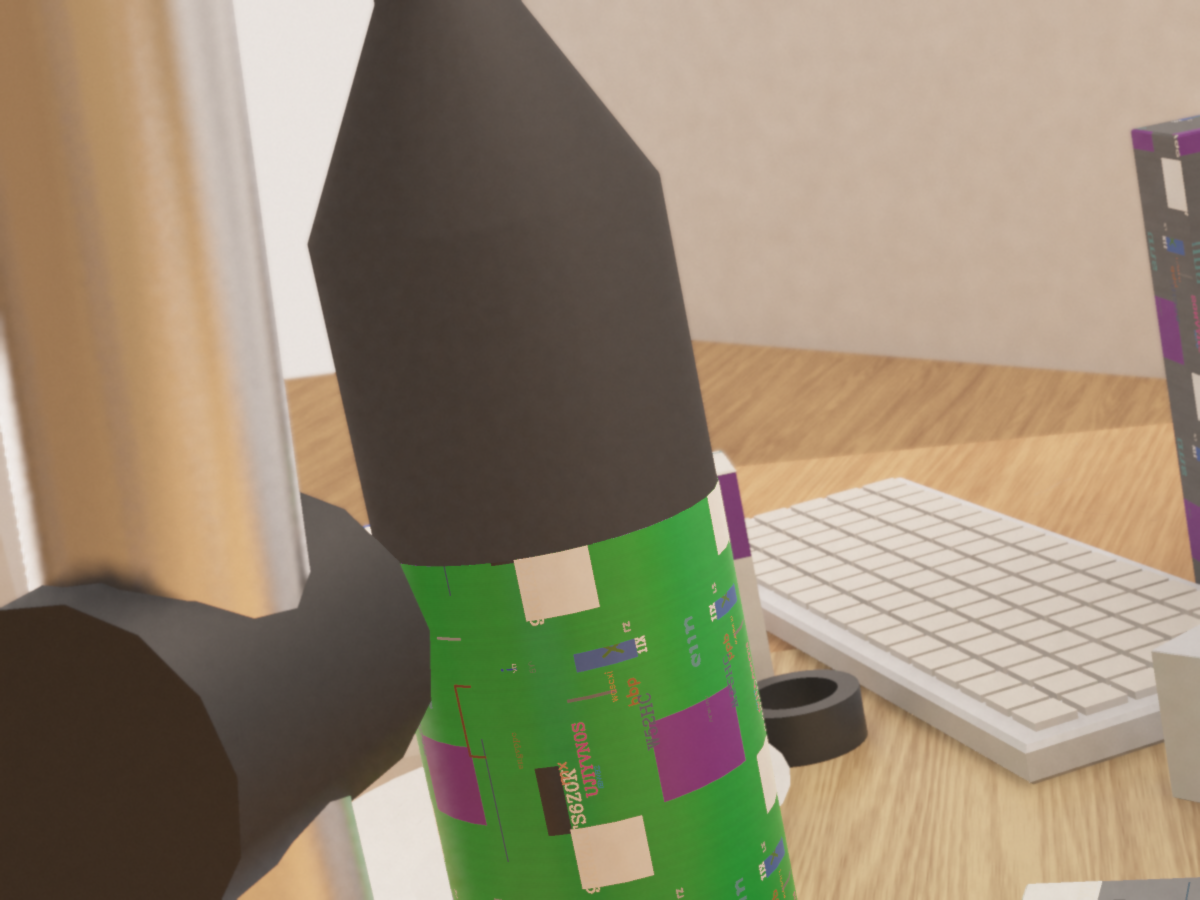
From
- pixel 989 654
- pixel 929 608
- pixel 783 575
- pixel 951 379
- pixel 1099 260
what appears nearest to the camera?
pixel 989 654

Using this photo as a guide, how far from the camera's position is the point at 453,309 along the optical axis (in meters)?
0.518

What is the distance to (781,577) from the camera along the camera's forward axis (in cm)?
96.7

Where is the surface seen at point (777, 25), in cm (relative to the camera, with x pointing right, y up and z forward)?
(37.5, 89.8, 481.3)

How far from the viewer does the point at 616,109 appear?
5454mm

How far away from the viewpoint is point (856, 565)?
3.170ft

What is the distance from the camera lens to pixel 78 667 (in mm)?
332

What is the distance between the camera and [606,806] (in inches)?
21.38

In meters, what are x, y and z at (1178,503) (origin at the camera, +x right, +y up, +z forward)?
(0.260, -0.024, 1.021)

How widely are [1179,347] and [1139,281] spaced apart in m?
3.346

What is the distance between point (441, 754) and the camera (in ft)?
1.834

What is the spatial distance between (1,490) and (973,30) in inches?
77.61

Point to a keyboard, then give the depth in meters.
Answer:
[975, 621], 0.864 meters

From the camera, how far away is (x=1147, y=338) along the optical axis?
4.122 meters

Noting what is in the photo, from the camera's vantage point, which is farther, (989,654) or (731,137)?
(731,137)

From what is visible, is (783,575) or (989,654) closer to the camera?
(989,654)

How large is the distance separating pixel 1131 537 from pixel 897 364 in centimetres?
373.7

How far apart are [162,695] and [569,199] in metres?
0.220
